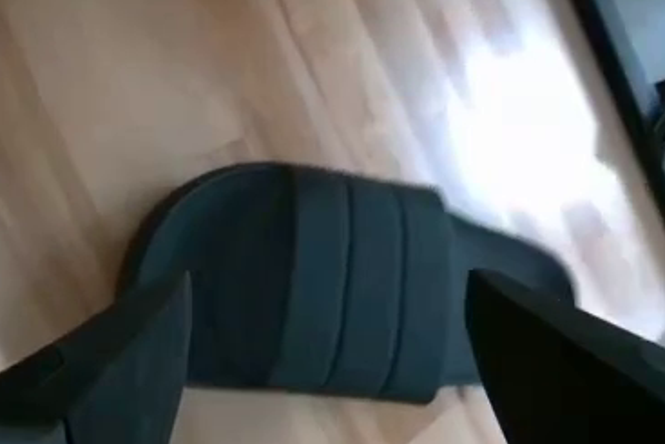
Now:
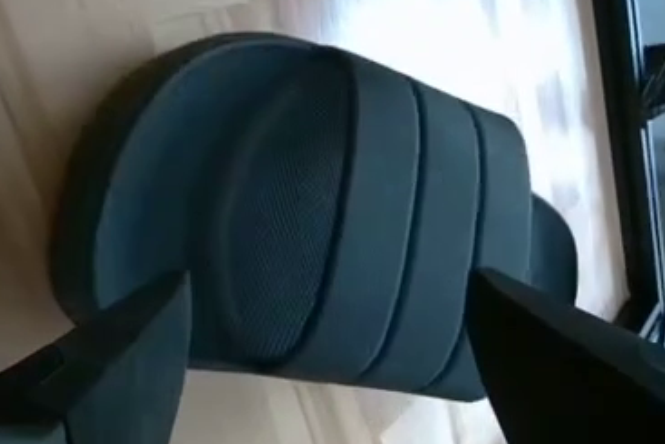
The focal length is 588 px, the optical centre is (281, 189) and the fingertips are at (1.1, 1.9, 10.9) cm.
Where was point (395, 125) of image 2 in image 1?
[328, 214]
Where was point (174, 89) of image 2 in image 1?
[179, 212]
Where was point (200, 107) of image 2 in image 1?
[196, 220]
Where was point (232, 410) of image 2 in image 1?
[260, 422]
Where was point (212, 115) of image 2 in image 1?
[204, 224]
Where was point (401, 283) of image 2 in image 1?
[342, 317]
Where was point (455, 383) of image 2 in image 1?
[404, 386]
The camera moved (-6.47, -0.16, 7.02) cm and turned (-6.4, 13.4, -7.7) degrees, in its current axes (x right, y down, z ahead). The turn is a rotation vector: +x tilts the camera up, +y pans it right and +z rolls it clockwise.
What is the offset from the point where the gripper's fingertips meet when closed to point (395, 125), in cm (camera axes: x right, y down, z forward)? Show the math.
Match in image 1: (328, 214)
Lens distortion: small
Corrected for the turn = (328, 214) rotated by (6.4, -13.4, 7.7) degrees = (191, 145)
Parallax in x = 191 − 395 = -204 px
Pixels from centre = 191 − 281 = -90 px
Depth = (focal length × move right − pixels from centre × move ahead) ÷ parallax = (588 × (-6.47) − (-90) × 7.02) ÷ (-204) = (-3804.36 − (-631.8)) ÷ (-204) = -3172.56 ÷ (-204) = 15.6 cm
Right of the camera = (x − centre x) × depth ÷ focal length = (395 − 281) × 15.6 ÷ 588 = 3.0 cm
Down from the camera = (y − centre y) × depth ÷ focal length = (125 − 189) × 15.6 ÷ 588 = -1.7 cm
From the fingertips = (right, down, depth) − fingertips = (3.0, -1.7, 15.6) − (1.1, 1.9, 10.9) = (1.9, -3.6, 4.7) cm
Is that point where the fingertips would close? no
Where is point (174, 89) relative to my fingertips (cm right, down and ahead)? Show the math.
Match in image 1: (179, 212)
Lens distortion: small
Corrected for the turn = (179, 212) rotated by (6.4, -13.4, 7.7) degrees = (30, 121)
Parallax in x = 30 − 174 = -144 px
Pixels from centre = 30 − 281 = -251 px
Depth = (focal length × move right − pixels from centre × move ahead) ÷ parallax = (588 × (-6.47) − (-251) × 7.02) ÷ (-144) = (-3804.36 − (-1762.02)) ÷ (-144) = -2042.34 ÷ (-144) = 14.2 cm
Right of the camera = (x − centre x) × depth ÷ focal length = (174 − 281) × 14.2 ÷ 588 = -2.6 cm
Down from the camera = (y − centre y) × depth ÷ focal length = (89 − 189) × 14.2 ÷ 588 = -2.4 cm
From the fingertips = (right, down, depth) − fingertips = (-2.6, -2.4, 14.2) − (1.1, 1.9, 10.9) = (-3.7, -4.3, 3.3) cm
Is that point where the fingertips would close? no
